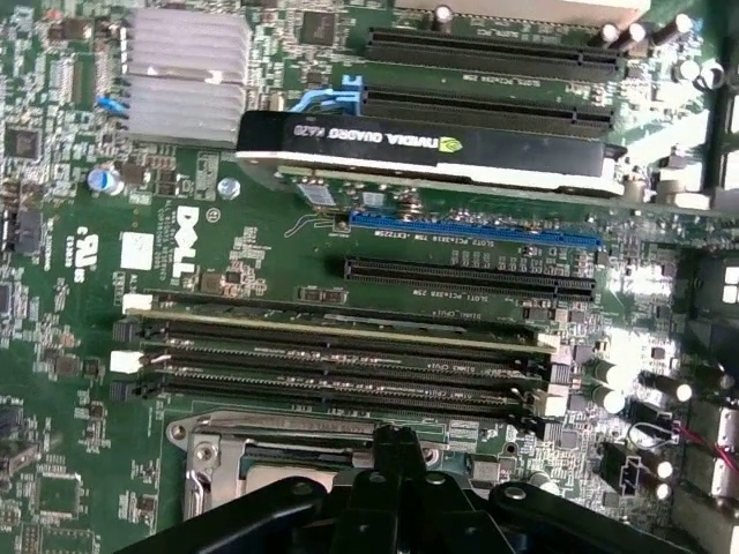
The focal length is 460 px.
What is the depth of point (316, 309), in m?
0.175
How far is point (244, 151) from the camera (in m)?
0.105
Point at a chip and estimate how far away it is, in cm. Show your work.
Location: (319, 23)
Endpoints: (302, 26), (335, 30)
Apparent span = √((335 − 302)² + (30 − 26)²) = 33 px
Physical span ≈ 1.3 cm
Depth = focal length × physical span ÷ apparent span = 460 × 1.3 ÷ 33 = 18.1 cm
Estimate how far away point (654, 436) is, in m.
0.164
